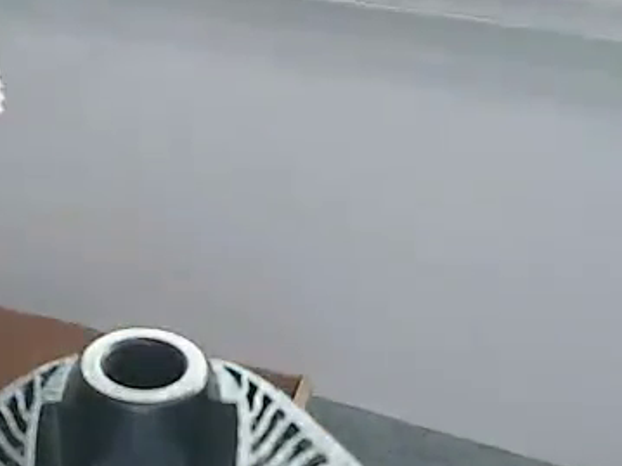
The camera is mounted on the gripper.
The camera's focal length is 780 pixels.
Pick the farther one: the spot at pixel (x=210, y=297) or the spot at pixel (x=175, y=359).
I'd go with the spot at pixel (x=210, y=297).

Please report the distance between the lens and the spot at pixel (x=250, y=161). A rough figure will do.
Around 460 mm.

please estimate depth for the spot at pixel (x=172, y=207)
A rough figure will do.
The spot at pixel (x=172, y=207) sits about 480 mm away.

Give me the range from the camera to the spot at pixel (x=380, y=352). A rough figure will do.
About 479 mm.

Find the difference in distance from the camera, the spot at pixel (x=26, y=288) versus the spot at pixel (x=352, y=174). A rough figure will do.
Approximately 72 mm.

